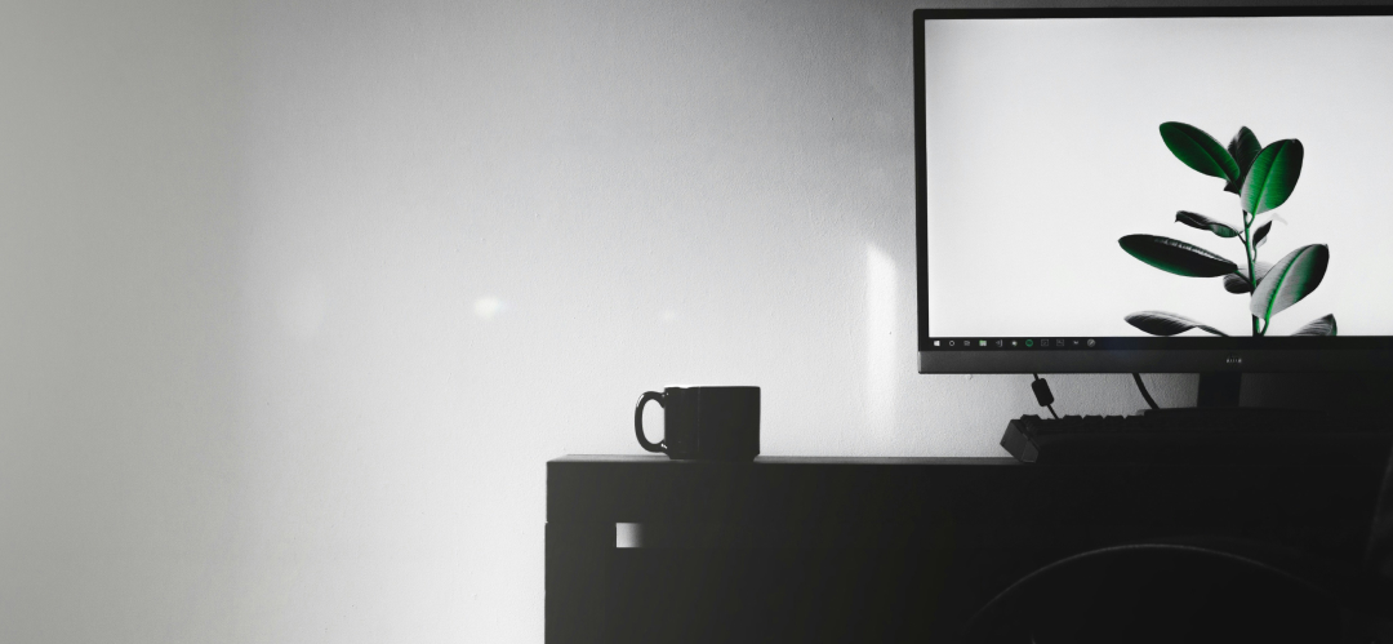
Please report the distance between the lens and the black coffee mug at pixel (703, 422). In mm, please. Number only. 926
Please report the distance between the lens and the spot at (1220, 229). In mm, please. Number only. 1008
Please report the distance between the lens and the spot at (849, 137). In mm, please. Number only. 1171
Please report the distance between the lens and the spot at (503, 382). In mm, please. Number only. 1169
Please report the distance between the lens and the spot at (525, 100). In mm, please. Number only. 1188
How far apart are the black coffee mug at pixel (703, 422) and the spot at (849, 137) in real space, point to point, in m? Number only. 0.436
